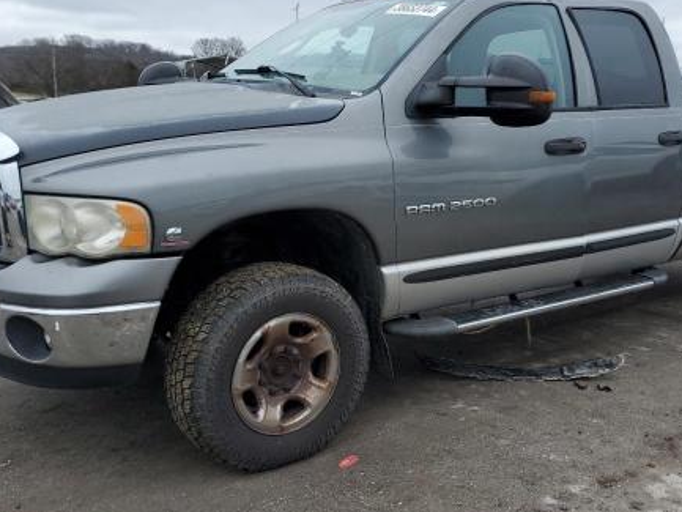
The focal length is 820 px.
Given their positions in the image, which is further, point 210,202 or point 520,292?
point 520,292

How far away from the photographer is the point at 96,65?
50.0 feet

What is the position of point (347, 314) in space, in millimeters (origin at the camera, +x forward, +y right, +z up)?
(3234, 26, -228)

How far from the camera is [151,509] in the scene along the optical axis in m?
2.96

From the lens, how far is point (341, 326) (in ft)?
10.6

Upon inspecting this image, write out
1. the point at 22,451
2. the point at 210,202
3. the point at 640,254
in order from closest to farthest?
the point at 210,202
the point at 22,451
the point at 640,254

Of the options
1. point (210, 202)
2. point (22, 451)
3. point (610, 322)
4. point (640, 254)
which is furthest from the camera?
point (610, 322)

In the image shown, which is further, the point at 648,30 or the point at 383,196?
the point at 648,30

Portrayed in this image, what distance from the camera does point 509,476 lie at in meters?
3.11

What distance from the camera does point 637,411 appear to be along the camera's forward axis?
3.72 m

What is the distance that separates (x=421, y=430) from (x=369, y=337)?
466 mm

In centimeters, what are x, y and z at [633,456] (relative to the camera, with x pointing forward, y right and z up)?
(327, 118, -81)

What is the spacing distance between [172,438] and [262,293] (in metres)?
0.94

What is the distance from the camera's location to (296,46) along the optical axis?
13.6 feet

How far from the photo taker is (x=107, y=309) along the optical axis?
9.02 feet

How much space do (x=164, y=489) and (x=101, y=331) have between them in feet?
2.36

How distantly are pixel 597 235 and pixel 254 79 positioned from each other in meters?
1.84

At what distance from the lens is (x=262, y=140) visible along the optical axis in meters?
3.03

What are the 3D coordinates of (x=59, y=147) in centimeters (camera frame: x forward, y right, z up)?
(281, -94, 36)

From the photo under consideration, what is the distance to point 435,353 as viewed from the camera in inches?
182

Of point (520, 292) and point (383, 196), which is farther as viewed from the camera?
point (520, 292)

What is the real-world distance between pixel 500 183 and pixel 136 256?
161 centimetres

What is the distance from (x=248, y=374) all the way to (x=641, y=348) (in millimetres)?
2622
